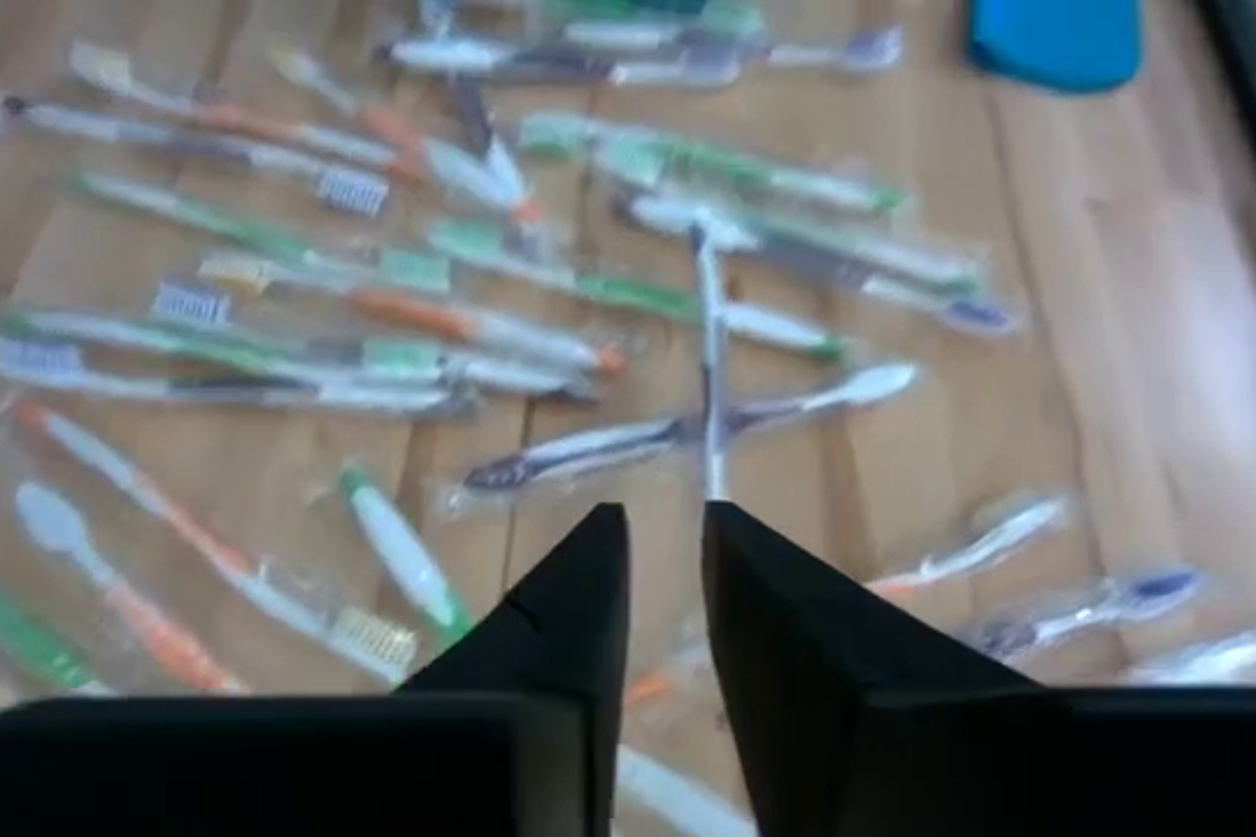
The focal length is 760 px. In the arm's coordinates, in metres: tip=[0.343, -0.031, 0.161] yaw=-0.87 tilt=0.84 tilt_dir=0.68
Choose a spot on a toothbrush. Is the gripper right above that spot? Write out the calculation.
Toothbrush: at (56, 526)
Spot straight below the gripper: (627, 695)
Offset right in the image ≈ -0.205 m
Offset up in the image ≈ 0.052 m
Image right, in the arm's axes = (cos(yaw), sin(yaw)) = (cos(-0.87), sin(-0.87)) = (0.645, -0.764)
Image up, in the arm's axes = (-sin(yaw), cos(yaw)) = (0.764, 0.645)
Move = offset right * image right + offset up * image up = -0.205 * (0.645, -0.764) + 0.052 * (0.764, 0.645) = (-0.092, 0.190) m
Target = tip + move = (0.343, -0.031) + (-0.092, 0.190) = (0.251, 0.159) m
Length of the move = sqrt((-0.092)^2 + 0.190^2) = 0.211 m
Lined up (within 0.02 m)? 0.211 >= 0.02, so no
